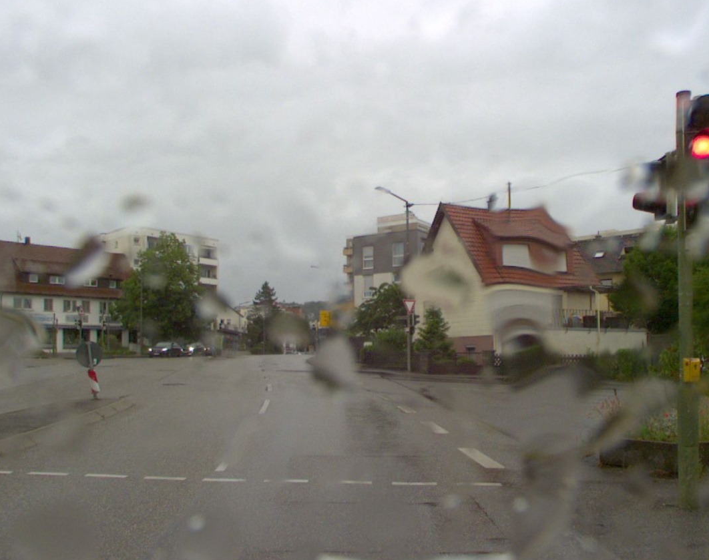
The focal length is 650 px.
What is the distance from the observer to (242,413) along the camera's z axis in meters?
13.2

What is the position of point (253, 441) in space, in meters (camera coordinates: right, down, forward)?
(-1.57, 2.47, 9.81)

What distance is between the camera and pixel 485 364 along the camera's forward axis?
28.7m

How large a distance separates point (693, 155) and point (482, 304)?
92.8 feet

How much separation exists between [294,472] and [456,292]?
2891 centimetres

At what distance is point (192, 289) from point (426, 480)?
70018 mm

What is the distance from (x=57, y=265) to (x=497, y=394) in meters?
70.3

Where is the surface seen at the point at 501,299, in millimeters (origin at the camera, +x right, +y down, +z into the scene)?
(7418, 1042, 32823)

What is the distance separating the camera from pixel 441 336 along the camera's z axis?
1260 inches

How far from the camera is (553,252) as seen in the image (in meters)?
35.7

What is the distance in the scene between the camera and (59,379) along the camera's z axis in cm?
1411

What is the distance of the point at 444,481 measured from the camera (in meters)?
7.00

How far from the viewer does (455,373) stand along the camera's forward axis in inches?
1170

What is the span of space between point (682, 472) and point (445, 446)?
14.3 ft

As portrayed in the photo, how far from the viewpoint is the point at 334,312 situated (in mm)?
62547

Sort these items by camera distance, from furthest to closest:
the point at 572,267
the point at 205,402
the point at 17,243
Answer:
the point at 17,243 → the point at 572,267 → the point at 205,402

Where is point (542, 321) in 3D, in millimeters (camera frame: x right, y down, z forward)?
(9805, 2210, 33819)

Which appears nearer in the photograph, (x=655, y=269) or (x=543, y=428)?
(x=543, y=428)

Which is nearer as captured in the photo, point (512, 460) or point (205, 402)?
point (512, 460)

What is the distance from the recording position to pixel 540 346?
1164 inches

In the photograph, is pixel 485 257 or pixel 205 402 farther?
pixel 485 257

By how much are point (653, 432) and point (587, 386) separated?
15.5 metres

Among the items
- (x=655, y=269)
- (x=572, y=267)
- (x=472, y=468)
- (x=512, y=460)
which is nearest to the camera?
(x=472, y=468)
